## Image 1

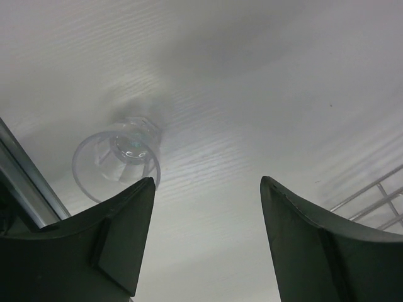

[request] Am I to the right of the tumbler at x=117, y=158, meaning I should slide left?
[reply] Yes
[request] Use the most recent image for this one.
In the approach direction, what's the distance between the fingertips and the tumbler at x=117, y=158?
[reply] Close to 7.7 centimetres.
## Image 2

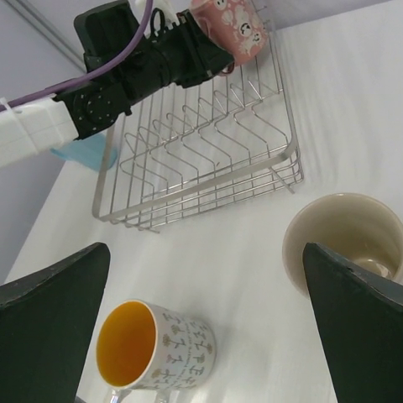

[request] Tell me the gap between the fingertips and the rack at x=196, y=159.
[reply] 43.7 centimetres.
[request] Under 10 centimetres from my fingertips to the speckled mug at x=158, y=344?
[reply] No
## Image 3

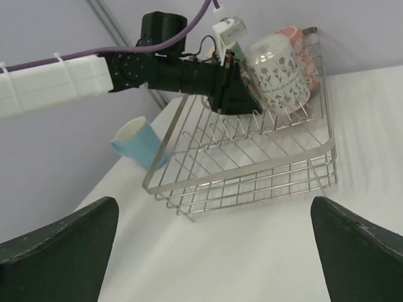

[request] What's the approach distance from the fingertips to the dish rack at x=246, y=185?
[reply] Looks like 26.0 centimetres.
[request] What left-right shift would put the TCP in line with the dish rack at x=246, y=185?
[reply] 4.9 centimetres right or so.
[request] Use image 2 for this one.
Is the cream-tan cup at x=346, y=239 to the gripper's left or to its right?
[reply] Right!
